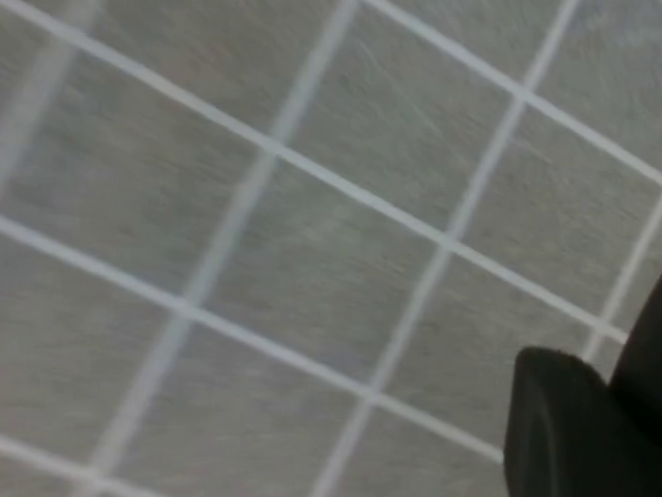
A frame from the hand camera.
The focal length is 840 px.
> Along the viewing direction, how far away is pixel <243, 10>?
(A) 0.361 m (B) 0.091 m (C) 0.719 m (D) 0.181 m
(D)
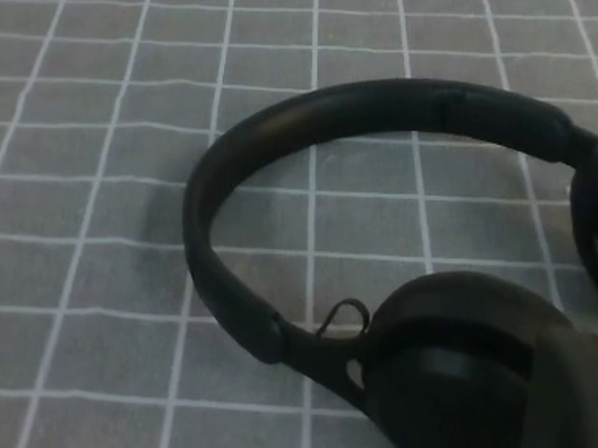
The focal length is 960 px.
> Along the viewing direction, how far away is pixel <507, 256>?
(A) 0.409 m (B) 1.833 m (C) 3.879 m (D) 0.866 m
(A)
